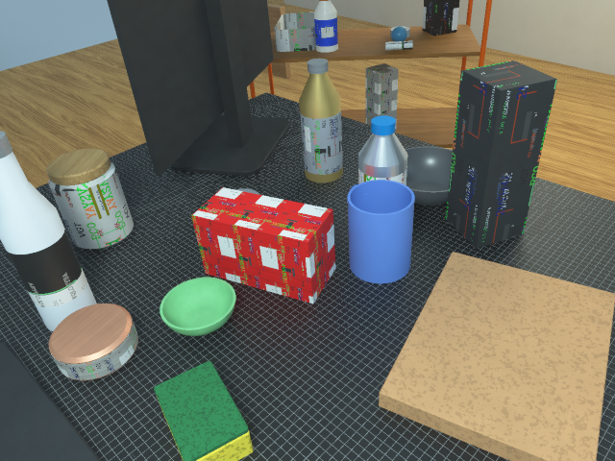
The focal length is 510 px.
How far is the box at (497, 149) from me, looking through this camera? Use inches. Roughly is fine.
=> about 23 inches
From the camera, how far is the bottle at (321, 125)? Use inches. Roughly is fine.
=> about 30 inches
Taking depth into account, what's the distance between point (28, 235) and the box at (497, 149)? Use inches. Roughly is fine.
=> about 20 inches
